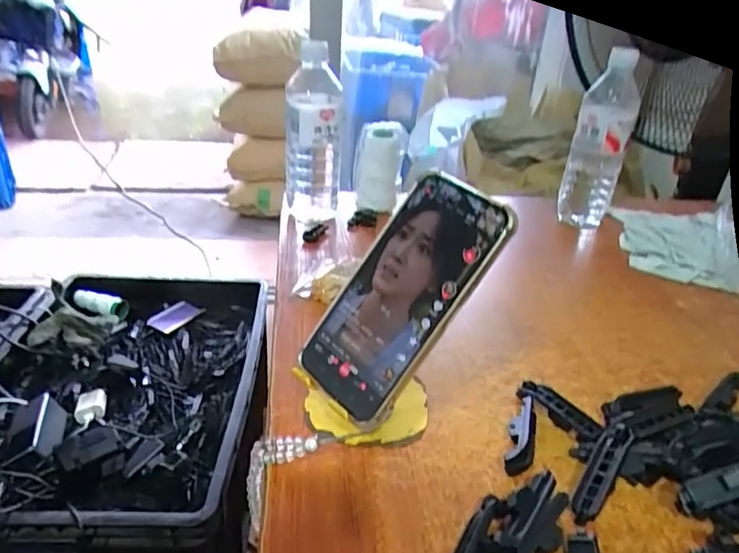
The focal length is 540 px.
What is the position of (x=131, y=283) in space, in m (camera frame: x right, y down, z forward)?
(-0.501, 0.016, 1.127)

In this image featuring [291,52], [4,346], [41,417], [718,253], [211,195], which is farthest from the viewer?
[211,195]

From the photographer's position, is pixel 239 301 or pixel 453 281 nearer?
pixel 453 281

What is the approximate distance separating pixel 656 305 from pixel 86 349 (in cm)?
88.5

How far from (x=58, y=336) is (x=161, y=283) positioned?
23.1cm

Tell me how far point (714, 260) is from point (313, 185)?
1.613 ft

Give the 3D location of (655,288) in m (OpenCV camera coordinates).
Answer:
(0.327, 0.014, 0.622)

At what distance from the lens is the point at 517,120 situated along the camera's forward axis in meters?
1.234

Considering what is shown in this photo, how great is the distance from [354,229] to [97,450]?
0.438 metres

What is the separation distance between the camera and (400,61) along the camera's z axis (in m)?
2.781

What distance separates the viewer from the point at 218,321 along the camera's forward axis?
1.098 m

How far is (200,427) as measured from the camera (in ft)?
2.687

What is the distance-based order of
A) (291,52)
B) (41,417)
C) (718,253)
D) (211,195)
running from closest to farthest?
(718,253) → (41,417) → (291,52) → (211,195)

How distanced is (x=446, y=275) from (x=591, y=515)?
172 millimetres

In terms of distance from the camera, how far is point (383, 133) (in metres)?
0.722

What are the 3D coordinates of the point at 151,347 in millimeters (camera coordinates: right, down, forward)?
(-411, 134, 1008)

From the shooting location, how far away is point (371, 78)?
2.583 meters

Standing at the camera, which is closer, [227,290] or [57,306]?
[57,306]

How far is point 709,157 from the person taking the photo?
935mm

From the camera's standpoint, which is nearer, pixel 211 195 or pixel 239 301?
pixel 239 301

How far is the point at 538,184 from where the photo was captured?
1131 millimetres

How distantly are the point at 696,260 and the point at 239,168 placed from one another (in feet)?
5.982

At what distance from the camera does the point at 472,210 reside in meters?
0.354
